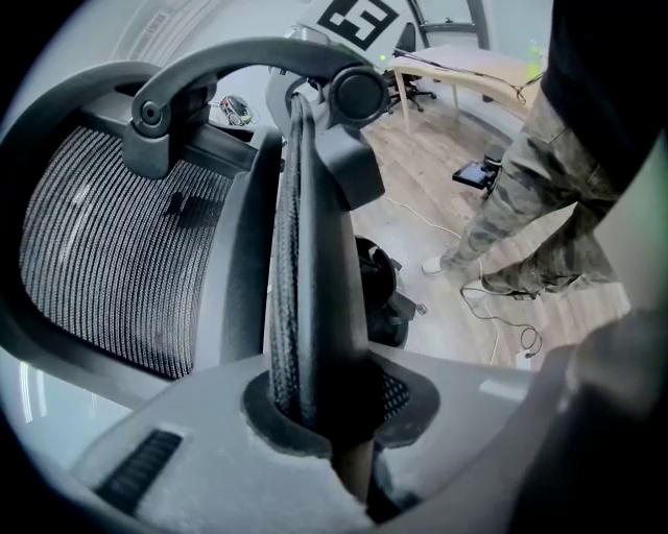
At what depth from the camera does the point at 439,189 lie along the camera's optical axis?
984 mm

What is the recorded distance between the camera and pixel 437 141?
107.8 cm

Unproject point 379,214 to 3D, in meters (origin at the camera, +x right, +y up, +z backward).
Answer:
(0.345, 0.411, -1.185)

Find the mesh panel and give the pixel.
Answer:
(105, 250)

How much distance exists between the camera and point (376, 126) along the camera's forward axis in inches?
60.09

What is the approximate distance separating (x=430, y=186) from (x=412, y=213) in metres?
0.285

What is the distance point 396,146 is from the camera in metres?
1.291

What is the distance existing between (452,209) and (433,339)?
2.844ft

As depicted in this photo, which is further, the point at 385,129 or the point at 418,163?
the point at 385,129

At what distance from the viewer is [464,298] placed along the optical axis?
0.754 m

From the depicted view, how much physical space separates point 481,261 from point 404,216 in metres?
0.600

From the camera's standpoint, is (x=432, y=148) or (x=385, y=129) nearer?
(x=432, y=148)

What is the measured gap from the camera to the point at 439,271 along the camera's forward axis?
863mm

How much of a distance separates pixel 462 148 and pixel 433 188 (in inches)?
21.85

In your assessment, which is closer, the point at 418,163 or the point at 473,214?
the point at 473,214

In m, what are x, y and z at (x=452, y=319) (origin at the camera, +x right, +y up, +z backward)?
(0.671, -0.307, -0.760)

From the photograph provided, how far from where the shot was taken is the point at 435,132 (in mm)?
1107

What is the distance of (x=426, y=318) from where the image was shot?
83.7cm
